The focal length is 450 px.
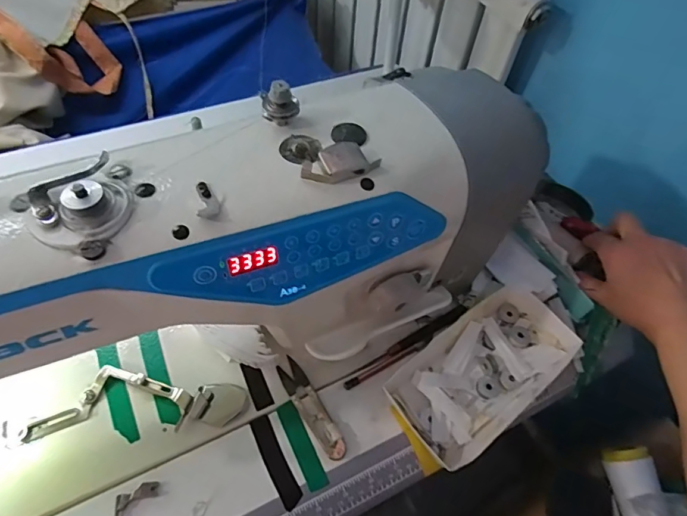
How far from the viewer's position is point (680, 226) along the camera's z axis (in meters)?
0.56

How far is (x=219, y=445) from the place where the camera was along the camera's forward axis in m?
0.39

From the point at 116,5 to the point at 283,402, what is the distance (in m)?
0.68

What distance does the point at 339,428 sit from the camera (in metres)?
0.40

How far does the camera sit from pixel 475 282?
486mm

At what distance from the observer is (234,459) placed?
15.23 inches

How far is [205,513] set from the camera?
363mm

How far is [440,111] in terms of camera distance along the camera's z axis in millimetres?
326

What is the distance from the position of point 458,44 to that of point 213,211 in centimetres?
57.9

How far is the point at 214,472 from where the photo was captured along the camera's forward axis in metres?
0.38

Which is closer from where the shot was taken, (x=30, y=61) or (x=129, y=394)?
(x=129, y=394)

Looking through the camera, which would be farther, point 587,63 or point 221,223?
point 587,63

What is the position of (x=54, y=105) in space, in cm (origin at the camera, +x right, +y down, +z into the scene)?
(-45.1, -23.8, 70.2)

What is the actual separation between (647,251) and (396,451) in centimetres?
29.2

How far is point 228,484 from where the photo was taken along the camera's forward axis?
376 millimetres

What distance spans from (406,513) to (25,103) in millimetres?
1023

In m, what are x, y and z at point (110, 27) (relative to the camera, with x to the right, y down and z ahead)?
(-0.373, -0.369, 0.719)

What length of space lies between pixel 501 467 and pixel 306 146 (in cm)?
86.8

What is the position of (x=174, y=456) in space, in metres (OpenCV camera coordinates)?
(-0.144, 0.169, 0.383)

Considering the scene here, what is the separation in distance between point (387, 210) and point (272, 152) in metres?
0.08

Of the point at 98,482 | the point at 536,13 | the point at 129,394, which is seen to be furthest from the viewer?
the point at 536,13

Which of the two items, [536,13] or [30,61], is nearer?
[536,13]

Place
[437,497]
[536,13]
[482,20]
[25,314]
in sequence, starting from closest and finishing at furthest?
[25,314], [536,13], [482,20], [437,497]
